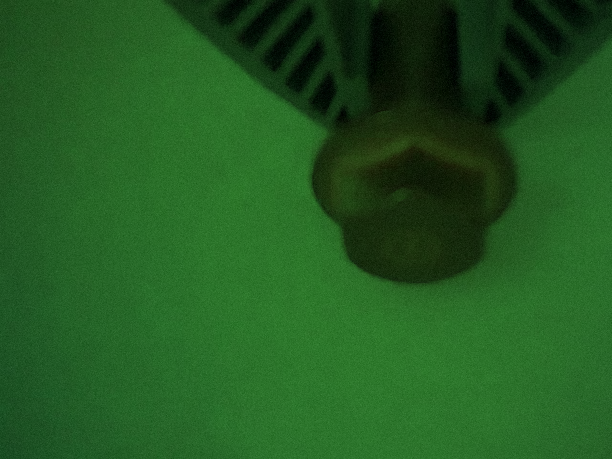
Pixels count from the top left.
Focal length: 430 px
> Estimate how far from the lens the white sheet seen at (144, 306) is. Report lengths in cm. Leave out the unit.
11.9
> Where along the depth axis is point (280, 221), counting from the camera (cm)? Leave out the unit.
11.4
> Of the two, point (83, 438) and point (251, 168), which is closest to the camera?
point (251, 168)
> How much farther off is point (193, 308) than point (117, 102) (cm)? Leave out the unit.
3.0
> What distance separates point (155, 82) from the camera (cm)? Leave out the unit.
9.2
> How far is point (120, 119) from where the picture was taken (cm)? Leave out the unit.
9.4
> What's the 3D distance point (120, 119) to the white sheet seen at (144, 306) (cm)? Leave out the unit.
5.2
